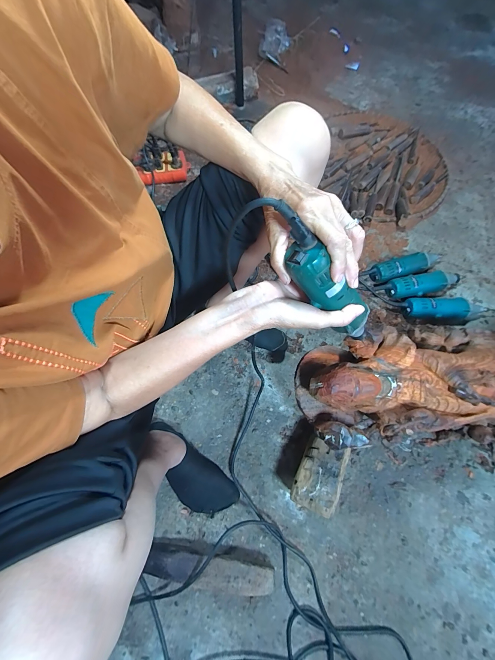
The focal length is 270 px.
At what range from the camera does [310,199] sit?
0.887 feet

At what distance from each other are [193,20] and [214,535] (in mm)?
1776

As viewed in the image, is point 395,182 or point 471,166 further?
point 471,166

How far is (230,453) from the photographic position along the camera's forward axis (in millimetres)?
574

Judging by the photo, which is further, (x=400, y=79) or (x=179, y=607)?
(x=400, y=79)

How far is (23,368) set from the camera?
19.5cm

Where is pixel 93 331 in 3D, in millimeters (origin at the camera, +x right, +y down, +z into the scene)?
(-166, 1, 290)

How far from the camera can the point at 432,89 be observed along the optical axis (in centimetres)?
116.0

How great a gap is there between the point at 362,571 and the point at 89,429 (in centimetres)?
55.2

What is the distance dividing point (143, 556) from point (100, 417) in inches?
5.33

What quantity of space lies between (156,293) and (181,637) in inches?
22.84

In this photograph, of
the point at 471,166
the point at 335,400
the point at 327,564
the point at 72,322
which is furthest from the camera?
the point at 471,166

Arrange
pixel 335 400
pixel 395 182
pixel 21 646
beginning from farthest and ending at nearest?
1. pixel 395 182
2. pixel 335 400
3. pixel 21 646

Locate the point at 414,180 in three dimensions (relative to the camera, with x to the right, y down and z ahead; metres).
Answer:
(0.533, -0.476, 0.858)

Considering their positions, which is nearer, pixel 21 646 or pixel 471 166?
pixel 21 646

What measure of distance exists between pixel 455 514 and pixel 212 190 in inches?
29.49

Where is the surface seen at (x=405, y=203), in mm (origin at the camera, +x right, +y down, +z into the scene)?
(484, -389, 823)

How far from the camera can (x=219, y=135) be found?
32.9cm

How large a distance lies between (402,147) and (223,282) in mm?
943

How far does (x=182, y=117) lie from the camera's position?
0.341 meters

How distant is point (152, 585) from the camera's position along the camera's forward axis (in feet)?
1.564

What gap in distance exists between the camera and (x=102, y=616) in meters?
0.182

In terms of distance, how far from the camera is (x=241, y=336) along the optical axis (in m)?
0.310
